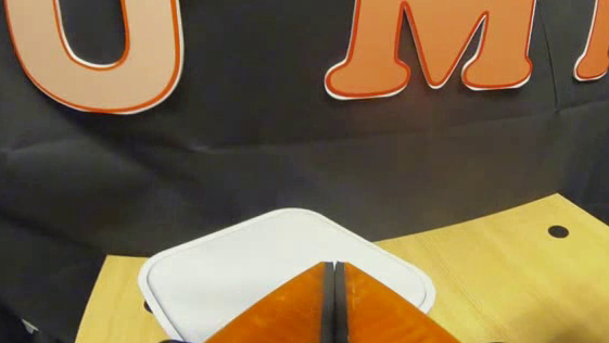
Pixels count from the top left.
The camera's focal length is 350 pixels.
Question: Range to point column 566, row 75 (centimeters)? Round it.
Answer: Around 51 centimeters.

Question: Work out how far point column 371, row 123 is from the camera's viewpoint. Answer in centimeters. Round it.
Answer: Roughly 49 centimeters from the viewpoint.

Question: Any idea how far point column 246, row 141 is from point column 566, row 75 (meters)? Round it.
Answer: 0.61 meters or so.

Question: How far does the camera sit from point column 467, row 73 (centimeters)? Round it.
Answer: Point column 467, row 73 sits about 46 centimeters away.

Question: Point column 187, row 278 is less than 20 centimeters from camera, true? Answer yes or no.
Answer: no

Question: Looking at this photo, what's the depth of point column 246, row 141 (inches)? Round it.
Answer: Approximately 19 inches.

